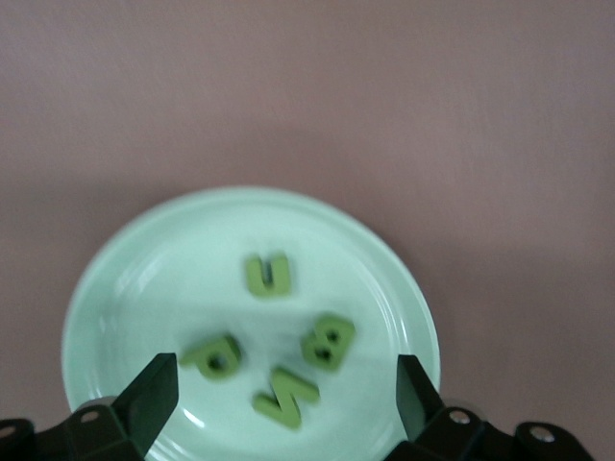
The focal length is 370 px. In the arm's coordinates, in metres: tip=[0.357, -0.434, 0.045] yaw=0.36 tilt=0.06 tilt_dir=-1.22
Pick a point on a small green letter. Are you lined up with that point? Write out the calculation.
Small green letter: at (216, 359)
Spot straight below the gripper: (292, 330)
Gap right in the image ≈ -0.044 m
Gap up in the image ≈ -0.017 m
Image right, in the arm's axes = (cos(yaw), sin(yaw)) = (cos(0.36), sin(0.36)) = (0.936, 0.352)
Image up, in the arm's axes = (-sin(yaw), cos(yaw)) = (-0.352, 0.936)
Move = gap right × image right + gap up × image up = -0.044 × (0.936, 0.352) + (-0.017) × (-0.352, 0.936) = (-0.035, -0.031) m
Goal = tip + move = (0.357, -0.434) + (-0.035, -0.031) = (0.322, -0.465) m
Length of the move = √((-0.035)² + (-0.031)²) = 0.047 m
Lined up (within 0.02 m)? 0.047 ≥ 0.02, so no
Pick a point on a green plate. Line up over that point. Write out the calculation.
Green plate: at (165, 287)
Spot straight below the gripper: (292, 330)
Gap right in the image ≈ -0.070 m
Gap up in the image ≈ 0.026 m
Image right, in the arm's axes = (cos(yaw), sin(yaw)) = (cos(0.36), sin(0.36)) = (0.936, 0.352)
Image up, in the arm's axes = (-sin(yaw), cos(yaw)) = (-0.352, 0.936)
Move = gap right × image right + gap up × image up = -0.070 × (0.936, 0.352) + 0.026 × (-0.352, 0.936) = (-0.075, 0.000) m
Goal = tip + move = (0.357, -0.434) + (-0.075, 0.000) = (0.282, -0.434) m
Length of the move = √((-0.075)² + 0.000²) = 0.075 m
Lined up already (within 0.02 m)? 0.075 ≥ 0.02, so no
